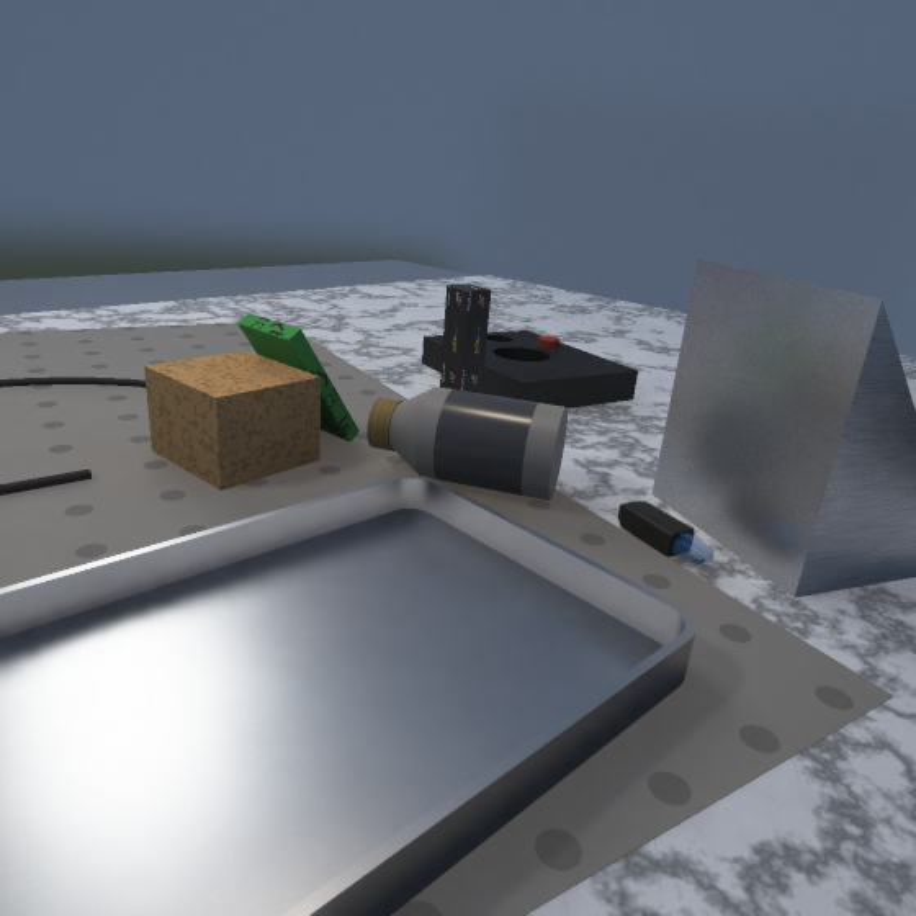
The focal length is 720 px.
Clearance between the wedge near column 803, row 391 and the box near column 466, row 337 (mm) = 153
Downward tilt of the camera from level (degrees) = 22
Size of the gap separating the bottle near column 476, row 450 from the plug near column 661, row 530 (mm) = 38
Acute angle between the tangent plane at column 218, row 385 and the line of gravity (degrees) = 90
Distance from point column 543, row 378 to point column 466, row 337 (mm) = 84
